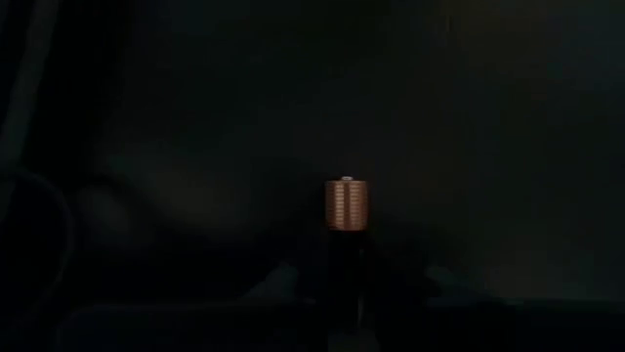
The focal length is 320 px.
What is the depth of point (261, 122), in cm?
10.7
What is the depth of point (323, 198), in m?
0.108
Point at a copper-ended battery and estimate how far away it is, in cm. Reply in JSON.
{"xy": [348, 203], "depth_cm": 9.6}
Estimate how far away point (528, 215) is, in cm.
11.4
